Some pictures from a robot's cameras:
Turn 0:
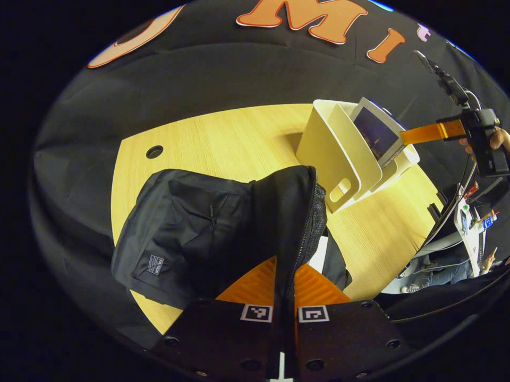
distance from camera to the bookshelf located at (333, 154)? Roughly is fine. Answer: 328 millimeters.
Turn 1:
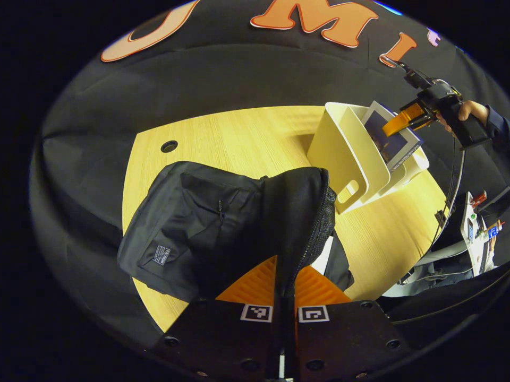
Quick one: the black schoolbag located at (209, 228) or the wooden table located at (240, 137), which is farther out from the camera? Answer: The wooden table.
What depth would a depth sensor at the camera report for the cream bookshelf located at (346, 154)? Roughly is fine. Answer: 310 millimeters.
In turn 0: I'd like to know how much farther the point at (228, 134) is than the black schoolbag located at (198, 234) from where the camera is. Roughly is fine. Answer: 222 millimeters.
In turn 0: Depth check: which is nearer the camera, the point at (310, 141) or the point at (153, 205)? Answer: The point at (153, 205).
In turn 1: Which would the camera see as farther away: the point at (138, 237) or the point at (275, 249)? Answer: The point at (138, 237).
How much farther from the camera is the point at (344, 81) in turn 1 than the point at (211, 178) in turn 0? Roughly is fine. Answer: 126 millimeters.
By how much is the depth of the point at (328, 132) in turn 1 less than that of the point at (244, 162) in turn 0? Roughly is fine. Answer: 103 millimeters.
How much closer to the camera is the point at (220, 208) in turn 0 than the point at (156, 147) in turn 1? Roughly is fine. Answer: 173 millimeters.
